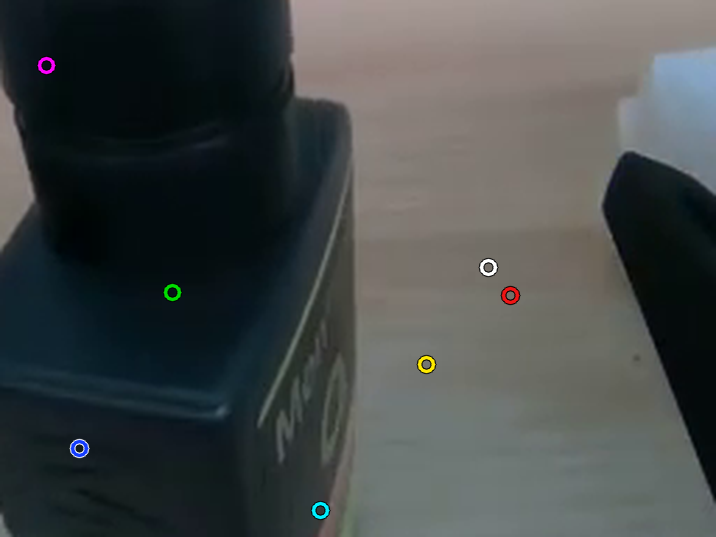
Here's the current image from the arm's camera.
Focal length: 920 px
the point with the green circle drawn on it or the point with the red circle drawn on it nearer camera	the point with the green circle drawn on it
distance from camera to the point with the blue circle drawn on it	9 centimeters
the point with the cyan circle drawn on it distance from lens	13 centimeters
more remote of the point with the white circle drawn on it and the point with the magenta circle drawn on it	the point with the white circle drawn on it
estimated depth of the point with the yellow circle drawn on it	22 centimeters
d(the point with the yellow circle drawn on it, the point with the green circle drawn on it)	13 centimeters
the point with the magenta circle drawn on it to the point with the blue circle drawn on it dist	4 centimeters
